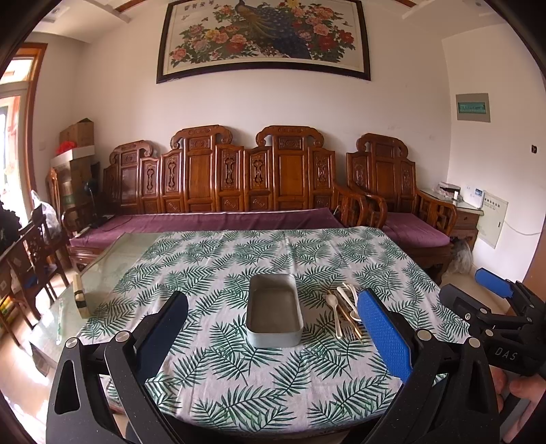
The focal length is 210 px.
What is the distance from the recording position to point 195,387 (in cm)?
30.2

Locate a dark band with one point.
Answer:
(80, 297)

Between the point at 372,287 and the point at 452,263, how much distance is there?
1.386m

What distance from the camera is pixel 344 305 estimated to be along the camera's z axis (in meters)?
0.521

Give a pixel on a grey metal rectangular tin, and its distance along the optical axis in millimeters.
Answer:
(275, 313), 506 millimeters

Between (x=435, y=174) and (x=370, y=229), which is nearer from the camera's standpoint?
(x=370, y=229)

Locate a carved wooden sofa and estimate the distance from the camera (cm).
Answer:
(218, 178), 153.1 cm

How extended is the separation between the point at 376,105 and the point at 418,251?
4.037ft

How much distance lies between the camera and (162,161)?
149.4 centimetres

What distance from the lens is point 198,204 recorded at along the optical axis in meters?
1.564

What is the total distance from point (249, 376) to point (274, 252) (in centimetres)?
49.5

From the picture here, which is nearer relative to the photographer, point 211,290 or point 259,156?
point 211,290

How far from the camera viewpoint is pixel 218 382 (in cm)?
32.1

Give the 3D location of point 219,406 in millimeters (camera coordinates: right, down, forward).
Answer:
(-95, 311, 271)

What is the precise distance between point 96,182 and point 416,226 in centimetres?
266.0

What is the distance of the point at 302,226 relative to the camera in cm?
128.9

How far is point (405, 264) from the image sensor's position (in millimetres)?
689

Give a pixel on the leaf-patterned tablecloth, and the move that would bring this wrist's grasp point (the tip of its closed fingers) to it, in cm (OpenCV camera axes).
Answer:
(239, 260), offset (-11.8, 6.3, 60.5)

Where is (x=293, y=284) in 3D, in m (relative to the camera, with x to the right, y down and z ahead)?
(0.058, 0.142, 0.565)

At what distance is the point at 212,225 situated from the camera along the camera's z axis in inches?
51.67

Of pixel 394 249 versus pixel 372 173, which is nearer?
pixel 394 249
